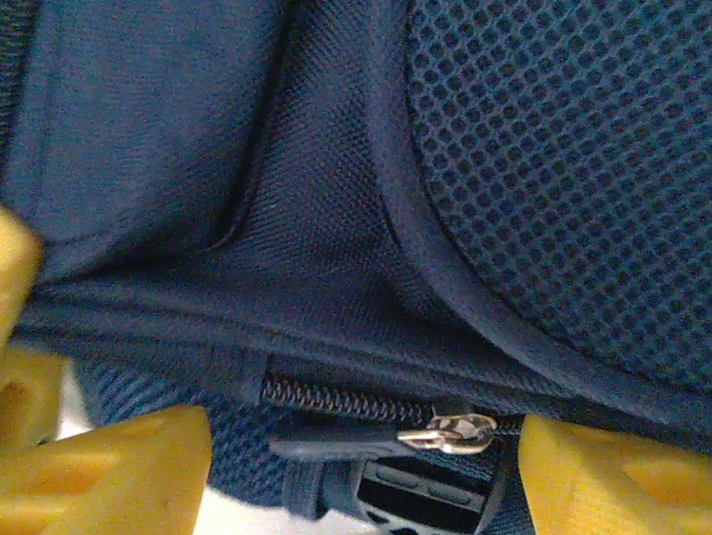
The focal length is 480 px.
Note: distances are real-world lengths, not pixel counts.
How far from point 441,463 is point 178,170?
0.250 feet

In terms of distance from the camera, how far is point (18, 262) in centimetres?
7.8

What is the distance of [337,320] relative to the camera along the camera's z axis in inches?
3.31

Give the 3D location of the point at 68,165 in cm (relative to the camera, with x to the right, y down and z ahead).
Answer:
(-5.6, -2.0, 9.3)

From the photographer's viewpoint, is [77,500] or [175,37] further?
[175,37]

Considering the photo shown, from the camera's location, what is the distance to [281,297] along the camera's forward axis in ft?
0.290

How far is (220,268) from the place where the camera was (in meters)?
0.094

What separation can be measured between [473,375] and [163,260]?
0.062 m

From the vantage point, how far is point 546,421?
0.275 ft

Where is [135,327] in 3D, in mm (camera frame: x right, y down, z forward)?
(-40, 11, 87)

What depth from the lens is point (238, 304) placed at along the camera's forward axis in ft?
0.283

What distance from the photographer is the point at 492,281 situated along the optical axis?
74 millimetres

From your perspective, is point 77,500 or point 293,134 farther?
point 293,134

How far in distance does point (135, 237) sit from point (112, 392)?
0.042m

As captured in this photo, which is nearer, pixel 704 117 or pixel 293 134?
pixel 704 117

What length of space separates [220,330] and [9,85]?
0.219 ft

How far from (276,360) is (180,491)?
27mm

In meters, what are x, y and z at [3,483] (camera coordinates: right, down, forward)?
(-0.047, 0.029, 0.064)

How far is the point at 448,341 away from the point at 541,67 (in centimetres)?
4.5

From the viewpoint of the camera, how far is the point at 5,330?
72 mm

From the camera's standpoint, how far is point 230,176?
0.295 ft
